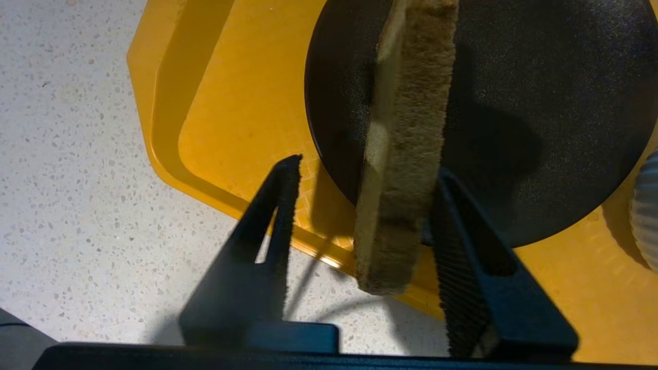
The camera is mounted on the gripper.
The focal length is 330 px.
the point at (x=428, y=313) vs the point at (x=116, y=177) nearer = point at (x=428, y=313)
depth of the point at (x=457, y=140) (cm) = 21.0
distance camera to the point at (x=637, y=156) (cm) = 19.3
